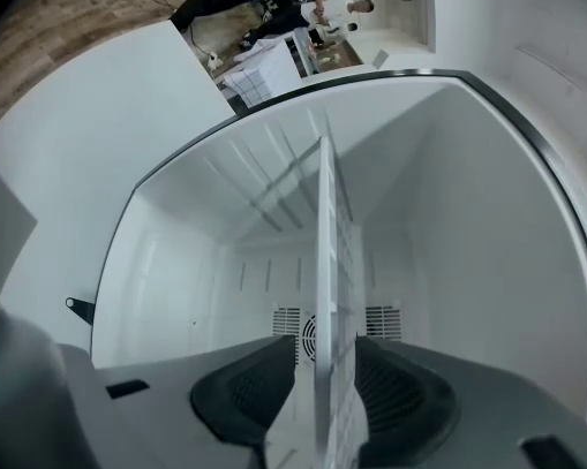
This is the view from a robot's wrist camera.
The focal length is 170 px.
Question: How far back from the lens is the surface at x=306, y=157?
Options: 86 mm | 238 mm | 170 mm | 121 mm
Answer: 170 mm

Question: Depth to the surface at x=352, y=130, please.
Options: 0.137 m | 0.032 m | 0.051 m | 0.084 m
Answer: 0.137 m

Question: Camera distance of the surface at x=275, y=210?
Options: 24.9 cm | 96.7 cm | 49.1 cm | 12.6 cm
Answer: 24.9 cm

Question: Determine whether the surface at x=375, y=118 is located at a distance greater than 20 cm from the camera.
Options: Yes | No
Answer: No

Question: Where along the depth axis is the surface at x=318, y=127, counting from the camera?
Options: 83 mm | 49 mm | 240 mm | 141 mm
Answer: 141 mm

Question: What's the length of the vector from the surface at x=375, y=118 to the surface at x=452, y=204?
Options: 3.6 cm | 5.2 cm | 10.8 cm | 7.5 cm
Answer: 10.8 cm

